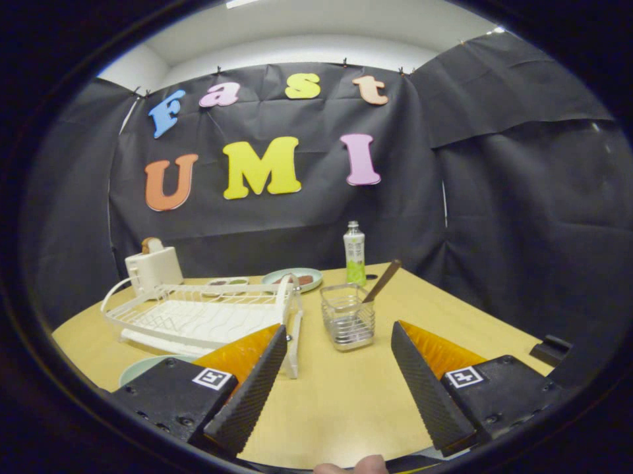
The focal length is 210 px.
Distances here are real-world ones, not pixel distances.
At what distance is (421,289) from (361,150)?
77.2 centimetres

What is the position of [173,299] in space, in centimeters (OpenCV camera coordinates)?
(-46.9, 22.2, 54.0)

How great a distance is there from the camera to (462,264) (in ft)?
2.77

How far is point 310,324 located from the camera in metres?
0.41

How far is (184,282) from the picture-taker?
0.74 metres

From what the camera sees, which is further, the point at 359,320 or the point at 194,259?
the point at 194,259

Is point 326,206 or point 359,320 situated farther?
point 326,206

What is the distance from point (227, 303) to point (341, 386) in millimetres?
417

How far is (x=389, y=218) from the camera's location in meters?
0.96

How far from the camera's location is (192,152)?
0.83 meters

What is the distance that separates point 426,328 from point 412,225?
0.74m

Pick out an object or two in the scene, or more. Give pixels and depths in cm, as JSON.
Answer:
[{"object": "spoon", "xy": [382, 280], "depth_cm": 29.1}, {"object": "basket", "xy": [347, 316], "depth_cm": 30.5}]

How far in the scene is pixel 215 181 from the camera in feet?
2.84

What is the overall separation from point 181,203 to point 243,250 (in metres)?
0.41

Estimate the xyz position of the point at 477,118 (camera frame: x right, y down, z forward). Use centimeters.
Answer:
(69.2, -63.2, 58.4)

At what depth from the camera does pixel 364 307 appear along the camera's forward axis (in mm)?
303

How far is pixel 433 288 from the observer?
51.4 cm

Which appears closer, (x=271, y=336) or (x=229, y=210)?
(x=271, y=336)
